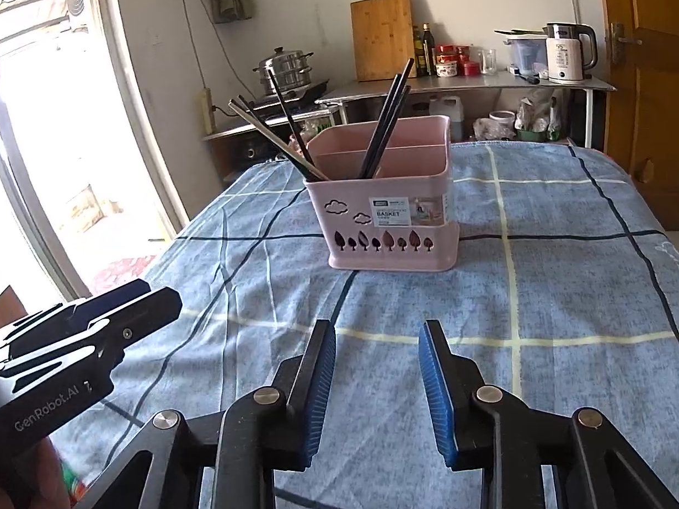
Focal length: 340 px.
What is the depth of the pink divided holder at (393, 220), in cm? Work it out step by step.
True size: about 14.3 cm
Edges: (312, 204), (451, 192)
Size in pixels = sqrt((451 - 312)^2 + (204 - 192)^2) = 140 px
Depth = focal length * true size / size in pixels = 340 * 14.3 / 140 = 34.7 cm
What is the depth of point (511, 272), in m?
0.322
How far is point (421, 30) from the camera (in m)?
1.395
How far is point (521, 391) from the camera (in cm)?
22.1
